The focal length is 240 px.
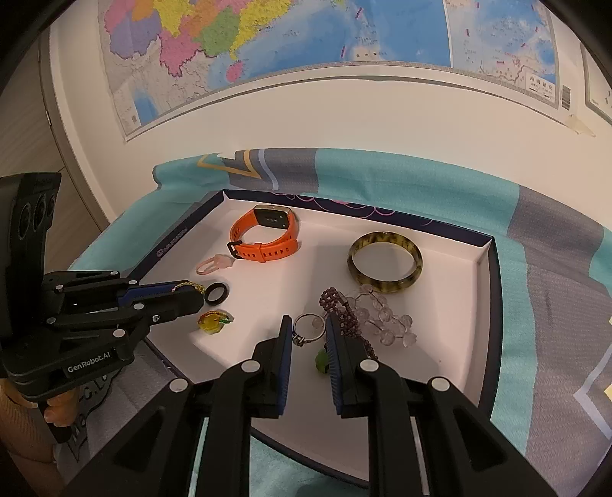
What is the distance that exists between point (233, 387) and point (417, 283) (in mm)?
149

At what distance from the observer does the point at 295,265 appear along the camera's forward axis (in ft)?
0.653

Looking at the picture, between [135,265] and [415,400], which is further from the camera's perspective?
[135,265]

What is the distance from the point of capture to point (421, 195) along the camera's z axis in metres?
0.238

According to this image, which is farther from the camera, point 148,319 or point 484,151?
point 484,151

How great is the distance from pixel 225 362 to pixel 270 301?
58 mm

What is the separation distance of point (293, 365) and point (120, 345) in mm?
104

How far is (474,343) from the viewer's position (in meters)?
0.123

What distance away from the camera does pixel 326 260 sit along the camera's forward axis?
198 millimetres

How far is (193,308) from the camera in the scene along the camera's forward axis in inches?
5.90

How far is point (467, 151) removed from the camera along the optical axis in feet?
0.631

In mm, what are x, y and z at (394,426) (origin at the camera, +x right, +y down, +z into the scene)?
(24, 44, 50)

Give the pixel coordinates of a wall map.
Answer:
[268, 46]

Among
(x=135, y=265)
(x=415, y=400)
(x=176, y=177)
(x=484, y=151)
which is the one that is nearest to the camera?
(x=415, y=400)

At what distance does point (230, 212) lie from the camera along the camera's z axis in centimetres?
27.8

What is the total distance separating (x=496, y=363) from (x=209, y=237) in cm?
28.0

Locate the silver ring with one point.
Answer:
(308, 328)

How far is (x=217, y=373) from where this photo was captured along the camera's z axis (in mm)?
142

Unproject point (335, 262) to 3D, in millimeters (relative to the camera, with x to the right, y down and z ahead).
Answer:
(23, -2, 194)
